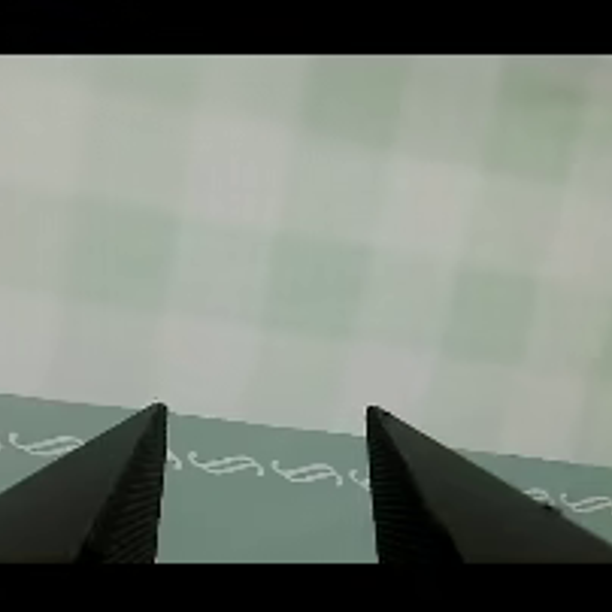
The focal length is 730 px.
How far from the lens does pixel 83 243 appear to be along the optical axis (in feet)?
0.874

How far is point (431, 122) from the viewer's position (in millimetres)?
288

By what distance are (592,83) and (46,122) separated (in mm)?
213

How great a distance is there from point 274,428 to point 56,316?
96 mm

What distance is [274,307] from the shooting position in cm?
28.7

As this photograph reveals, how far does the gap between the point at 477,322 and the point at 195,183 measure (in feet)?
0.428

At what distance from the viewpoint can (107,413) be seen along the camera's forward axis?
0.917 ft

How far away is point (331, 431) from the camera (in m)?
0.302

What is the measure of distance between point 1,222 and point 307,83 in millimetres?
123

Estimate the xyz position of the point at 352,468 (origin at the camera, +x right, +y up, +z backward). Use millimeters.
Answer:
(20, -69, -308)

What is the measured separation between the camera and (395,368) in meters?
0.304

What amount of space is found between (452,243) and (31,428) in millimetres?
182

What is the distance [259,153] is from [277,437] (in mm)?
114

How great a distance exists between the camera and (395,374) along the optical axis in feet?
0.999

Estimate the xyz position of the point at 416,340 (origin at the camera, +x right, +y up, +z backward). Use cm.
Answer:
(4.6, -1.5, -30.4)

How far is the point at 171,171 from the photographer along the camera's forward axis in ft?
0.881

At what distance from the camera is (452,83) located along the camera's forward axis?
0.942ft

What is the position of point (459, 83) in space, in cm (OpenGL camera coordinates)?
(5.9, 8.7, -28.7)
